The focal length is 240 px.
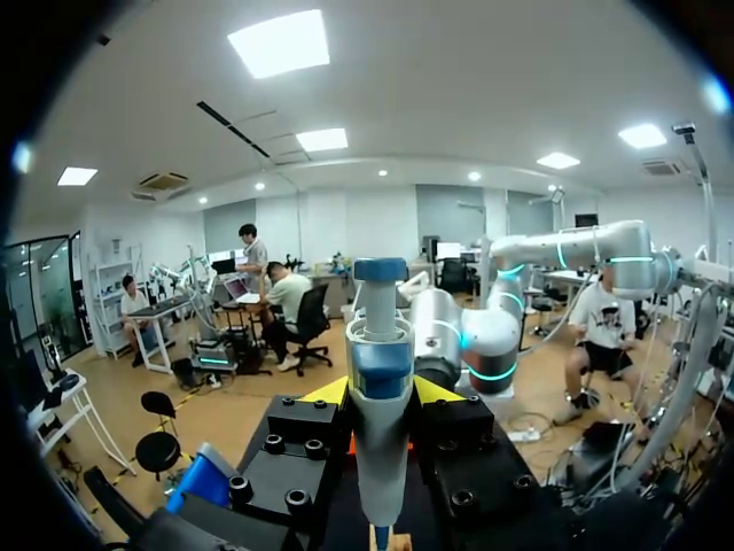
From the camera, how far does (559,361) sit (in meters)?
2.051

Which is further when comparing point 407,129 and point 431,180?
point 431,180

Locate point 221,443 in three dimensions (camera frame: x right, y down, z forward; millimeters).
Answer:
(-1128, 1130, 1211)

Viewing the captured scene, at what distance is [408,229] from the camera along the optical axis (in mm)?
5334

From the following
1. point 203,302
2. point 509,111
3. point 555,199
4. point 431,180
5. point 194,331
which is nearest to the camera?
point 509,111

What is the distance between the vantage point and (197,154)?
209.7cm

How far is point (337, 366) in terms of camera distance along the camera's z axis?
2.461m

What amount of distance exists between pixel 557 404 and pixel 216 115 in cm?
388.2

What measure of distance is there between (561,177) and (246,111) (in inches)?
210.89

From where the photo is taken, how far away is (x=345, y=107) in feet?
6.268

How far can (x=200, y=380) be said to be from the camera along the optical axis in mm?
1946

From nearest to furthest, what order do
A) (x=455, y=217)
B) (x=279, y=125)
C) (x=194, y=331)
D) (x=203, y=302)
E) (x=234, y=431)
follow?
1. (x=234, y=431)
2. (x=279, y=125)
3. (x=203, y=302)
4. (x=194, y=331)
5. (x=455, y=217)

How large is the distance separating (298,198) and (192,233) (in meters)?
2.899

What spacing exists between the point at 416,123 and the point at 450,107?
53.1 centimetres

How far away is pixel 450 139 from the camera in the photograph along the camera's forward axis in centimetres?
278.1

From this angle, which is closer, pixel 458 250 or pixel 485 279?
pixel 485 279

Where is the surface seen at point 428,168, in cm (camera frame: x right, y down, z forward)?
(89.0, -211.6, 392.7)

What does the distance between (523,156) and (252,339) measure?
486.2 centimetres

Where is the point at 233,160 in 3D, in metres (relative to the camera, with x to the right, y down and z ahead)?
(-2.067, -1.805, 2.678)

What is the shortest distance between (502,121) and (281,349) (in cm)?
353.1

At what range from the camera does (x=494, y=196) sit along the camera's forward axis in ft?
17.447

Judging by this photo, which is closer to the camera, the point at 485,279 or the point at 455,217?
the point at 485,279

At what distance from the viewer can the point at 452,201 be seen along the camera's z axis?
5.278 meters
